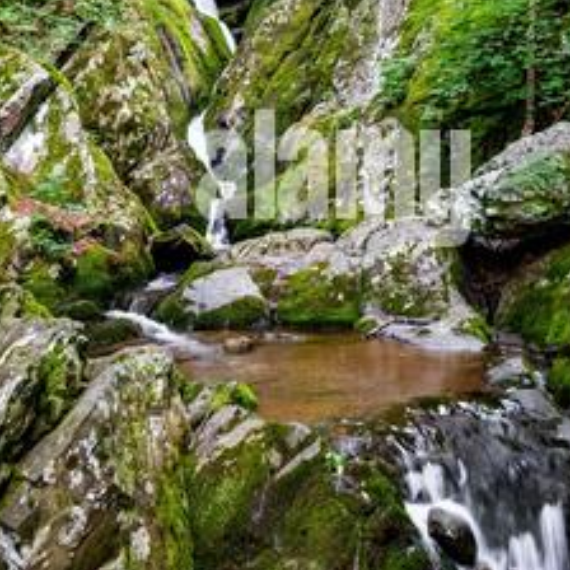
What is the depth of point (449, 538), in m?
4.562
